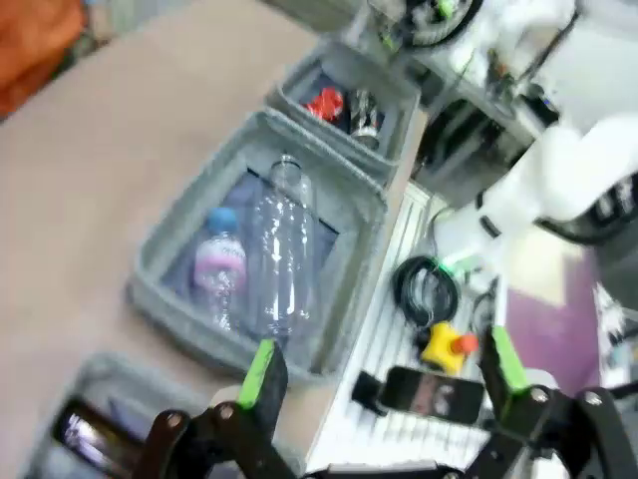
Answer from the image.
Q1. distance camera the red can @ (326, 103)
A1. 0.577 m

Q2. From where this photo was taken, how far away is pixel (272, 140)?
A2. 0.479 m

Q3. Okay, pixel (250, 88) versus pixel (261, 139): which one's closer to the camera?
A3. Pixel (261, 139)

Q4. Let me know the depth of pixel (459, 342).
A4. 0.617 m

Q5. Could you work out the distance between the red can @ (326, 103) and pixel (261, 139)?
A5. 0.164 m

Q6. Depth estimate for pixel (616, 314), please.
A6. 0.888 m

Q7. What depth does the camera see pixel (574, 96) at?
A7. 1.951 m

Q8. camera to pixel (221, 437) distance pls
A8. 0.094 m

